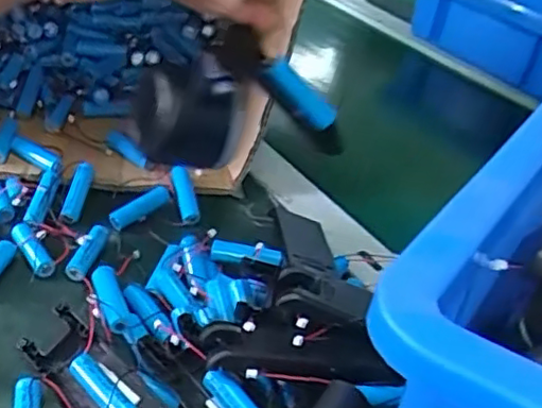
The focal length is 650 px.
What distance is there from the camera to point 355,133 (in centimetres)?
112.7

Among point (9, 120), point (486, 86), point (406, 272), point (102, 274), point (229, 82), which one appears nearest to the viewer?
point (406, 272)

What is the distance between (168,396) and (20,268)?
0.530ft

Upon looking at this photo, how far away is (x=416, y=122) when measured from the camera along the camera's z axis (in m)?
0.980

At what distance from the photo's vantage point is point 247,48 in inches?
14.47

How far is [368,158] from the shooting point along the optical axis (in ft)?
3.720

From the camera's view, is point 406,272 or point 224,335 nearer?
point 406,272

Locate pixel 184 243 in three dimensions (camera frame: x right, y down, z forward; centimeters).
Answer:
(-6.2, 2.8, 45.9)

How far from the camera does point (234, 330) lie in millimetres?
354

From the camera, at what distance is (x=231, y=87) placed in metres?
0.354

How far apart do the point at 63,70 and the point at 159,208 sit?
0.207 metres

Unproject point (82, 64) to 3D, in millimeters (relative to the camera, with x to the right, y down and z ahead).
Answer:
(-181, -134, 618)

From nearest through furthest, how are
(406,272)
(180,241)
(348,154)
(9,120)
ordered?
(406,272)
(180,241)
(9,120)
(348,154)

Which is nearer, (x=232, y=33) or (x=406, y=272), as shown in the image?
(x=406, y=272)

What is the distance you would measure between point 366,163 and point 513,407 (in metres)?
0.989

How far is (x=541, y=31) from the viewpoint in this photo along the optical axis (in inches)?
27.34

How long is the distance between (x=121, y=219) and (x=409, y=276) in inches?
12.42

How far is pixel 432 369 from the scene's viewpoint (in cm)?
17.8

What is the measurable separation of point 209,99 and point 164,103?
0.102 feet

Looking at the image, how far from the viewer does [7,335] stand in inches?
14.71

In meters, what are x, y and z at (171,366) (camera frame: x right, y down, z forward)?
(-0.054, 0.087, 0.341)

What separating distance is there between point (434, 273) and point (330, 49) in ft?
2.789

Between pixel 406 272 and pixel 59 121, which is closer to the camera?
pixel 406 272
